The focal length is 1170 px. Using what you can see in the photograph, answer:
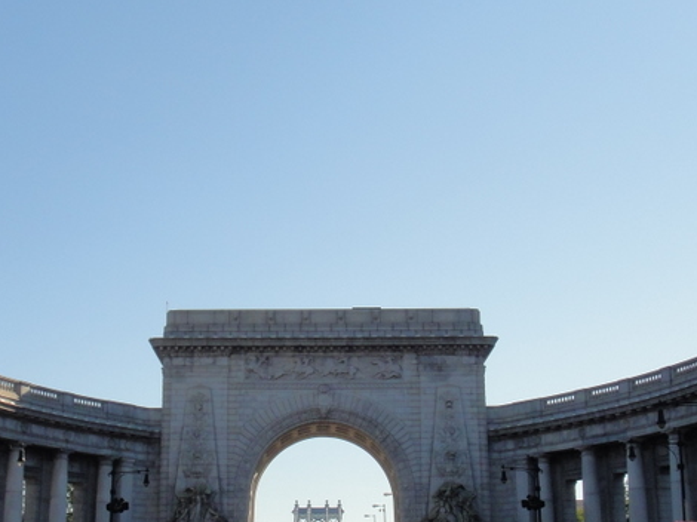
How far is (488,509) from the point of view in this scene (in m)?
74.4

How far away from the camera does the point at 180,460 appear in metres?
74.4

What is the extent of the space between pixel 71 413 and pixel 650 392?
34.1 m

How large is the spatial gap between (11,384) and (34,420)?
255 centimetres

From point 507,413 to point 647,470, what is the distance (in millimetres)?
13274

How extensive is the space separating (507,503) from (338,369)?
13920 mm

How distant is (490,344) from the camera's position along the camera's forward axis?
3027 inches

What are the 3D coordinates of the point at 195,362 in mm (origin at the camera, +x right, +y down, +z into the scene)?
(-10090, 6687, 76640)

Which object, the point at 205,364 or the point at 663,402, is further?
the point at 205,364

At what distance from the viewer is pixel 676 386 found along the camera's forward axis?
6083cm

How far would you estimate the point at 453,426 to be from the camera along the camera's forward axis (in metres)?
75.6

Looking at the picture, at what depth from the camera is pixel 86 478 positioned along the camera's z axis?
73022 millimetres

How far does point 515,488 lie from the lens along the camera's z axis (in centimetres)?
7512

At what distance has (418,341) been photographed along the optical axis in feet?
251

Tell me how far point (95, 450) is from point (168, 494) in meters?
5.60

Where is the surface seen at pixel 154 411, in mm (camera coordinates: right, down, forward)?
(-12823, 9978, 77042)

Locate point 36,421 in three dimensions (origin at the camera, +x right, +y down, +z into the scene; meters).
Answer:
(-18.00, 9.28, 66.90)

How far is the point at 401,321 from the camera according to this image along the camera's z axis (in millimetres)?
77602

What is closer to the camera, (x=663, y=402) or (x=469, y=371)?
(x=663, y=402)

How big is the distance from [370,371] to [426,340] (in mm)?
4225
